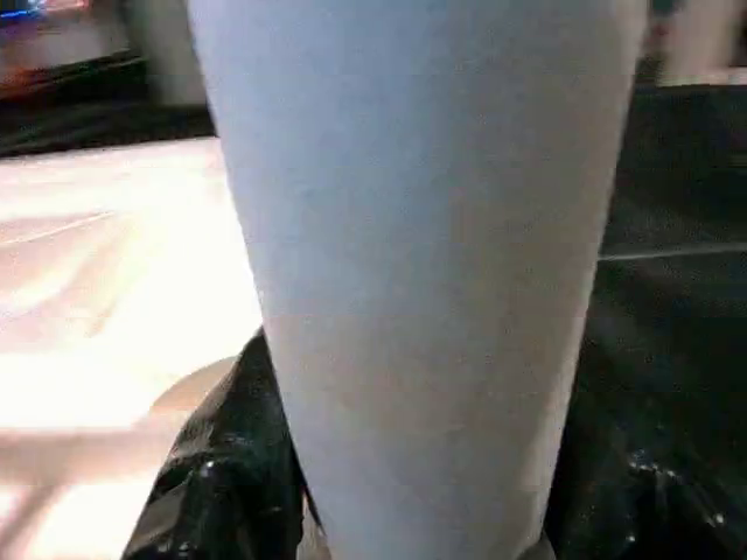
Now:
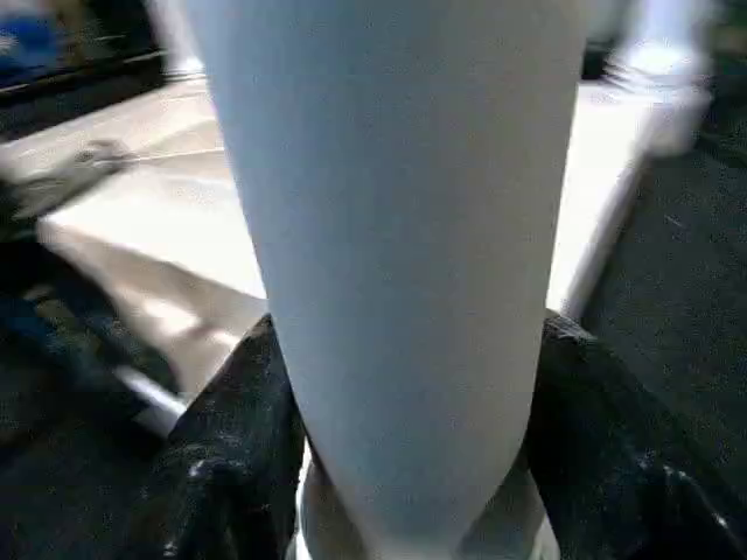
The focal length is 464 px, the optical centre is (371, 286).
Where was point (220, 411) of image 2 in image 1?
on the gripper
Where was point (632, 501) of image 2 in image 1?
on the gripper
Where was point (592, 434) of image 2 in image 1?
on the gripper
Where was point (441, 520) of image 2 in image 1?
out of view
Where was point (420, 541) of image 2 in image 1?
out of view
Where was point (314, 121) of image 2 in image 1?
out of view
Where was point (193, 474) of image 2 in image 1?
on the gripper
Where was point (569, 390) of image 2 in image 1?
on the gripper
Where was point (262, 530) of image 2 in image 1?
on the gripper
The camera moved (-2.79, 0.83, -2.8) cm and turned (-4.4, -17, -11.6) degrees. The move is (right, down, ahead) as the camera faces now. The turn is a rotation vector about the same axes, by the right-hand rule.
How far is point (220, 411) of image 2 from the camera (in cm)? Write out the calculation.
In image 1: it moves with the camera, so can't triangulate
Depth by eye: about 6.5 cm
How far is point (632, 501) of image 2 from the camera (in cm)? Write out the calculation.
In image 1: it moves with the camera, so can't triangulate
Depth by eye: about 6.1 cm
